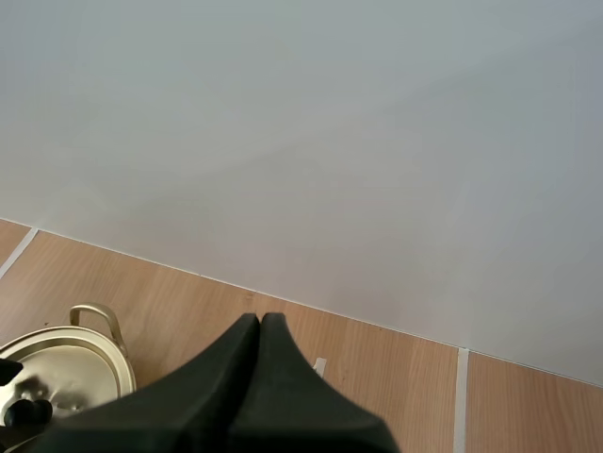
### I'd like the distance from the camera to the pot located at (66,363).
0.36 m.

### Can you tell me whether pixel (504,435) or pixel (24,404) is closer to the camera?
Pixel (24,404).

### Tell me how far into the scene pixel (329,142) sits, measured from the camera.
0.23 m.

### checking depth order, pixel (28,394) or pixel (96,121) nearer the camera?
Pixel (96,121).

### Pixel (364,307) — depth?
0.42 m.

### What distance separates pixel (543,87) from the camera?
0.16 m.

